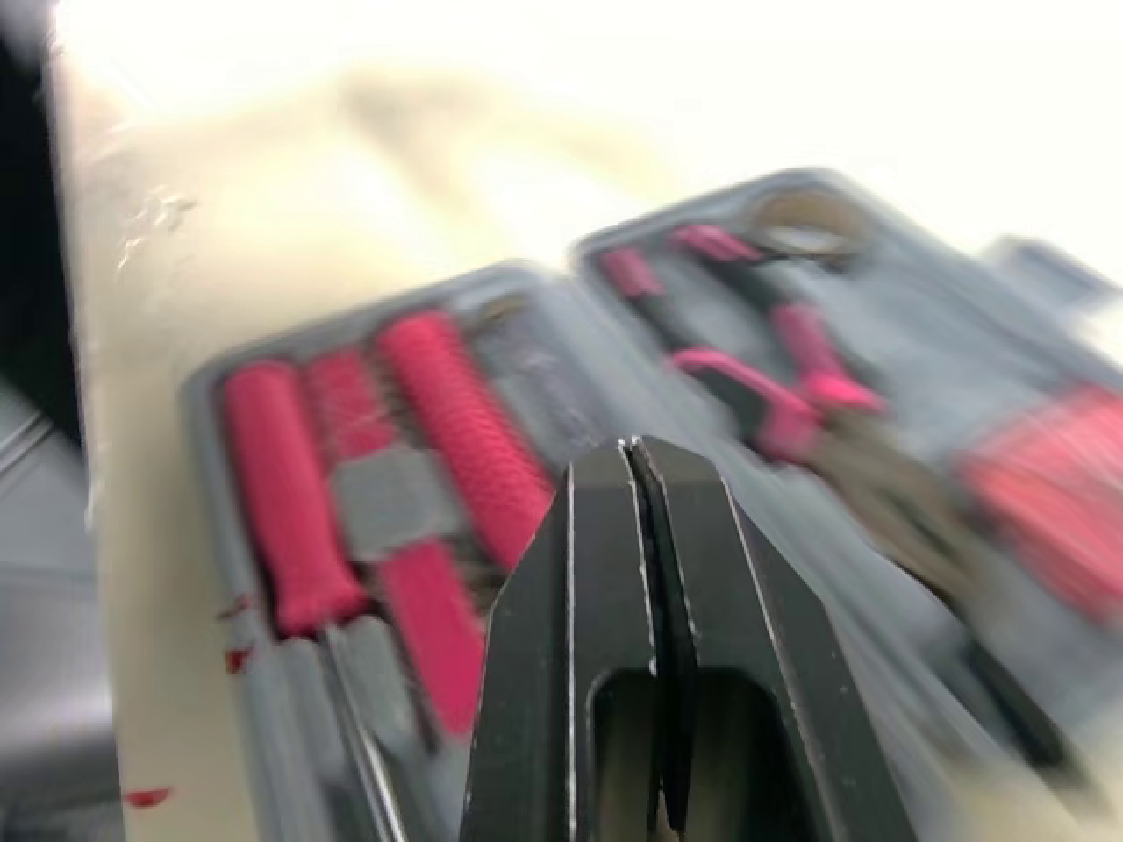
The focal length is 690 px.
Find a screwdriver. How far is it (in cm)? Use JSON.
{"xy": [318, 588], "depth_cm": 16.3}
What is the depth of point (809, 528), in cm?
16.8
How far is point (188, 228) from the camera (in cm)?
29.4
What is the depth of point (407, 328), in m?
0.22
